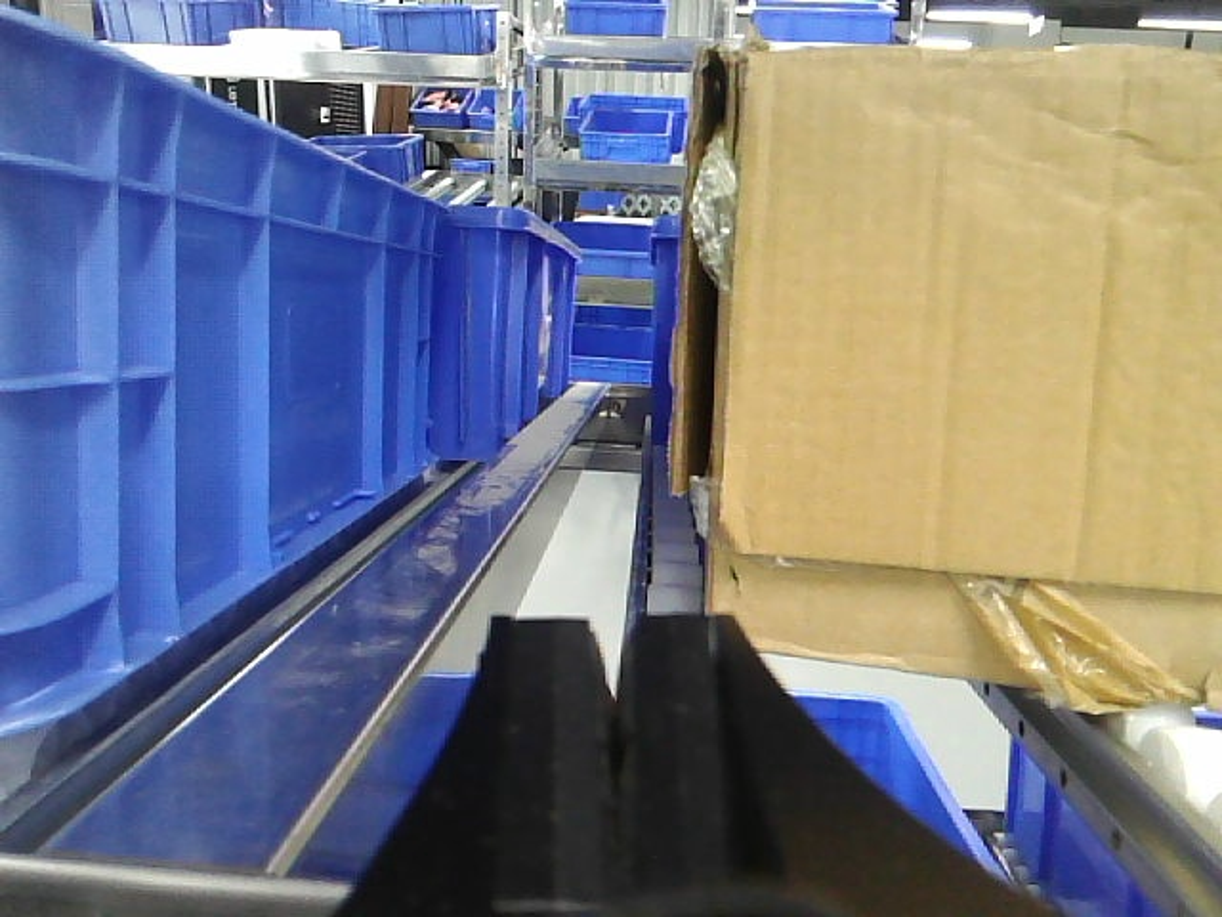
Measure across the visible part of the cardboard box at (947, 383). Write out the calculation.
Real span ≈ 18.7 cm
Endpoints: (947, 54), (947, 673)
Apparent span = 673 − 54 = 619 px
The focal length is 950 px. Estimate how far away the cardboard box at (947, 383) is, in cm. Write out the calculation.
Distance from the camera = focal length × real span ÷ apparent span = 950 × 18.7 ÷ 619 = 28.7 cm
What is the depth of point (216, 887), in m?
0.206
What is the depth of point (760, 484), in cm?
29.5
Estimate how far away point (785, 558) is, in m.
0.301
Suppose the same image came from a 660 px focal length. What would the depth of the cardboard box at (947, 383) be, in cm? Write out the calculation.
Distance from the camera = focal length × real span ÷ apparent span = 660 × 18.7 ÷ 619 = 19.9 cm
